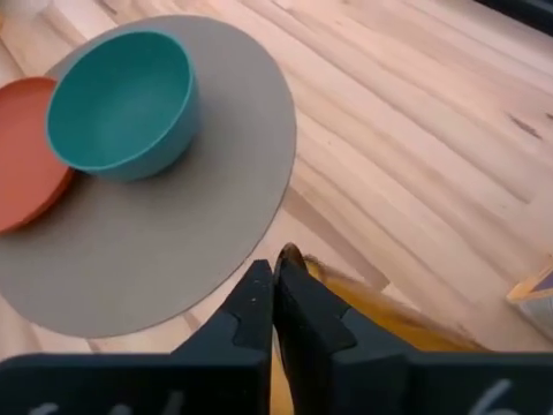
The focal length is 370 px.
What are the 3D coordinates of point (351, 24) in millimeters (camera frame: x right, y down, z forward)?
(77, -189, 397)

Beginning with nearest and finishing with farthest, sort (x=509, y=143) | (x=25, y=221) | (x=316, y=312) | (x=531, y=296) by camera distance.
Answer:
(x=316, y=312) → (x=531, y=296) → (x=509, y=143) → (x=25, y=221)

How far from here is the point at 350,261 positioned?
30.8 cm

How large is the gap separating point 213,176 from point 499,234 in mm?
241

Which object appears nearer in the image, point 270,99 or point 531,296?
point 531,296

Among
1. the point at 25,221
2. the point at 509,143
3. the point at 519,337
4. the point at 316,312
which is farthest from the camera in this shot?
the point at 25,221

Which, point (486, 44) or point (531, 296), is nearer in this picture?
point (531, 296)

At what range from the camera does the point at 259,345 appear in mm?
61

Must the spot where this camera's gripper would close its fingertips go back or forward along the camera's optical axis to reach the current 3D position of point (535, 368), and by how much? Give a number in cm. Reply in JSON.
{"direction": "back", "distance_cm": 7.3}

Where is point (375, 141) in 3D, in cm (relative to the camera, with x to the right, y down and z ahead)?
(8.6, -5.9, 34.3)

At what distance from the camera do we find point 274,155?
35.4 centimetres

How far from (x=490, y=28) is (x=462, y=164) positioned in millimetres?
145

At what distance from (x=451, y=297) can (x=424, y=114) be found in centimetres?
15.9

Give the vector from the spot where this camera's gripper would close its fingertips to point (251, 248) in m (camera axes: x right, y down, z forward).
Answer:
(-0.022, 0.016, 0.214)

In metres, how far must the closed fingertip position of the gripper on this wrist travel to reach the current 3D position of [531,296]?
0.206

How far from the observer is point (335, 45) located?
1.281 ft

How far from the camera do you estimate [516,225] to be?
0.976 ft

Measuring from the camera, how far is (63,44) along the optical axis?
0.481 metres

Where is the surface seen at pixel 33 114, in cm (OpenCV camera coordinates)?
(-28.9, -11.1, 41.9)

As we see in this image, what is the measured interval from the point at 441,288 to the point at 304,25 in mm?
296

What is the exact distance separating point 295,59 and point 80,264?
0.301 meters

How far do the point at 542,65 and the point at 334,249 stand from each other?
0.786 feet

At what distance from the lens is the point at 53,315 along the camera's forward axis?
1.100 ft

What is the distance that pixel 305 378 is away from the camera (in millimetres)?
76

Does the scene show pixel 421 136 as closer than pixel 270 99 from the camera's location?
Yes

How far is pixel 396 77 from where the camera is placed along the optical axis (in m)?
0.363

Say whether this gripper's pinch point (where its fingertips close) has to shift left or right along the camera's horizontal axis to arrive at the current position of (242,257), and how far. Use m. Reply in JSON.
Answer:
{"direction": "left", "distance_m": 0.030}
